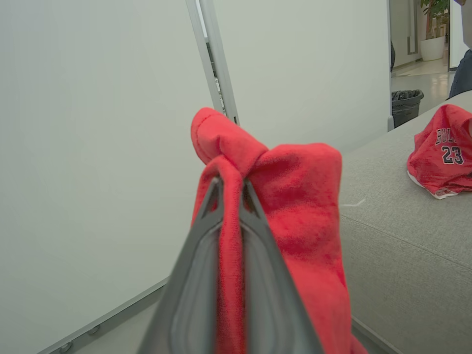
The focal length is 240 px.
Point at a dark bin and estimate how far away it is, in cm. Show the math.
Position in the image: (406, 105)
Endpoints: (391, 109), (418, 108)
Span in the image = √((418 - 391)² + (109 - 108)²) = 27 px
Real span ≈ 15.0 cm
Distance = focal length · real span / span in the image = 240 · 15.0 / 27 = 133.3 cm
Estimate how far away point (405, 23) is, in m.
3.56
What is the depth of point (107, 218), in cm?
65.6
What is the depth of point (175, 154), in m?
0.72
